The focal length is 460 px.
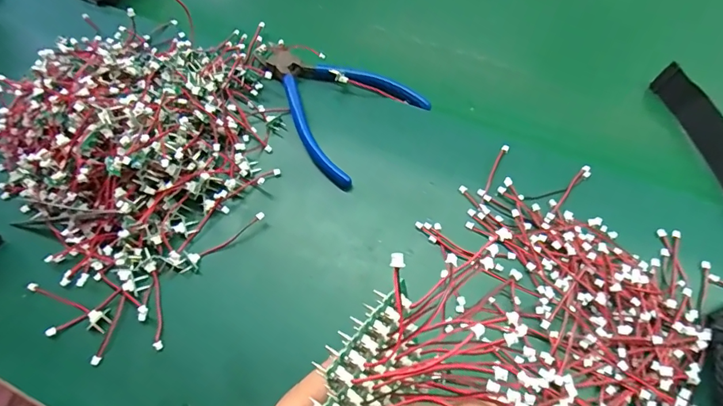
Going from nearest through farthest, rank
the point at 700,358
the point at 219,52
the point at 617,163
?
the point at 700,358, the point at 617,163, the point at 219,52

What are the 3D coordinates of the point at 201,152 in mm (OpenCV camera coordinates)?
(-117, -37, 335)

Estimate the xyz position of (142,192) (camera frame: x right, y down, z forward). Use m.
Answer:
(-0.149, -0.007, 0.310)

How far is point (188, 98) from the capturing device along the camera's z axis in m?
0.340

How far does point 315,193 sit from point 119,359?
165 millimetres

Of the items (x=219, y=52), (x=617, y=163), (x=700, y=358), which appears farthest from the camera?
(x=219, y=52)

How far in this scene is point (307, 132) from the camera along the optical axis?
0.340 meters

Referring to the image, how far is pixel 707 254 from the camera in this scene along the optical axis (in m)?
0.295

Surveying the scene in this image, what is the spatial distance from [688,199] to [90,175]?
1.357 feet

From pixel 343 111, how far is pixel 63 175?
8.02 inches

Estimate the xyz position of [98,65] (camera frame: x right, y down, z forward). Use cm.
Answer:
(-18.7, -9.8, 32.5)

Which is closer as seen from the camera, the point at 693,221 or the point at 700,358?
the point at 700,358

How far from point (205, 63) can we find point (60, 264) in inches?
7.39

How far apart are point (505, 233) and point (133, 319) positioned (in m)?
0.250

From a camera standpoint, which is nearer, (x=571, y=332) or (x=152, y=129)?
(x=571, y=332)

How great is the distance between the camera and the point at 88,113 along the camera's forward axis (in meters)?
0.303

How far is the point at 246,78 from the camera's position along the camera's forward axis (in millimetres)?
364

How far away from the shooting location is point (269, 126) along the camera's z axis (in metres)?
0.357

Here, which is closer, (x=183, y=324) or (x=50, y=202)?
(x=183, y=324)

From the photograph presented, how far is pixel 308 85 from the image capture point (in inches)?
14.93

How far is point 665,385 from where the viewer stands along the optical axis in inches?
9.89

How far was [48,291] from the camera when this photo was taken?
0.308 m

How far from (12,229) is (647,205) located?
17.64 inches
